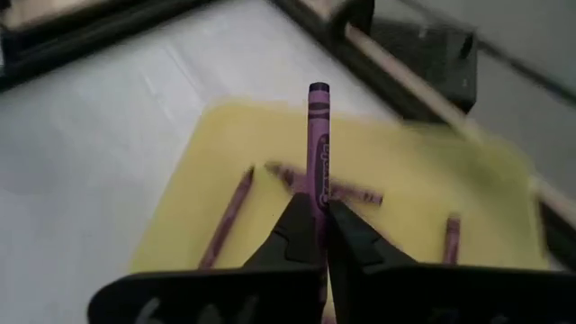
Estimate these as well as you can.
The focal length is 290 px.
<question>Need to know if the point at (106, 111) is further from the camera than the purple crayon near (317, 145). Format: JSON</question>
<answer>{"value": true}</answer>
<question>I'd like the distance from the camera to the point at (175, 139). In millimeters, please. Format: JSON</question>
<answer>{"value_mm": 293}</answer>
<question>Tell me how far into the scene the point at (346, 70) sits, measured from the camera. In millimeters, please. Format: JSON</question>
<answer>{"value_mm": 308}</answer>
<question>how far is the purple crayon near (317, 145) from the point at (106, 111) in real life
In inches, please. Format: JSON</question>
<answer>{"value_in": 12.2}</answer>
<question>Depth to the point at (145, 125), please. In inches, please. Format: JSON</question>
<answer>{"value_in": 12.0}</answer>
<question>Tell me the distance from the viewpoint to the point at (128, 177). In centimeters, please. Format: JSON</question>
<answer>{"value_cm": 27.5}</answer>
